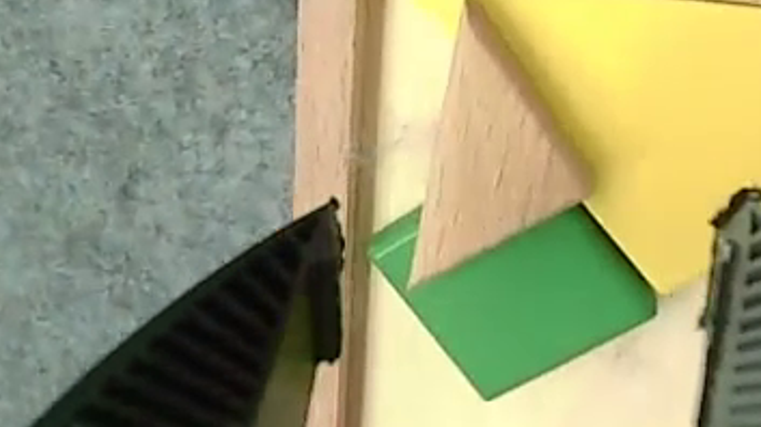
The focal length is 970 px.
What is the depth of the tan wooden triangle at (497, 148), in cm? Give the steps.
Physical size ≈ 2.3 cm
Edges: (438, 139), (582, 162)
Apparent size = sqrt((582 - 438)^2 + (162 - 139)^2) = 146 px
Distance = focal length * physical size / apparent size = 970 * 2.3 / 146 = 15.3 cm
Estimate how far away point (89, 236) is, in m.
0.187
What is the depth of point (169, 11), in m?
0.168
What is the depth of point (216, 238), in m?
0.182
